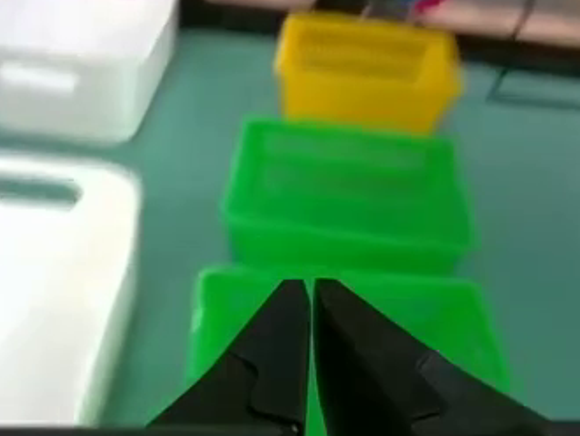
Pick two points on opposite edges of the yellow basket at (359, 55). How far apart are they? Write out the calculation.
True span ≈ 15.4 cm
Edges: (276, 62), (459, 83)
Span in the image = sqrt((459 - 276)^2 + (83 - 62)^2) = 184 px
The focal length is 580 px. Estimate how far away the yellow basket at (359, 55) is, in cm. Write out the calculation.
Depth = focal length * true span / span in the image = 580 * 15.4 / 184 = 48.5 cm
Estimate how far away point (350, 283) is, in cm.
31.2
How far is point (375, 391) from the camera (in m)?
0.071
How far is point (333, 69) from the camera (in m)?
0.538
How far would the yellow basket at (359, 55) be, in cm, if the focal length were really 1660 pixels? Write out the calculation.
Depth = focal length * true span / span in the image = 1660 * 15.4 / 184 = 138.9 cm
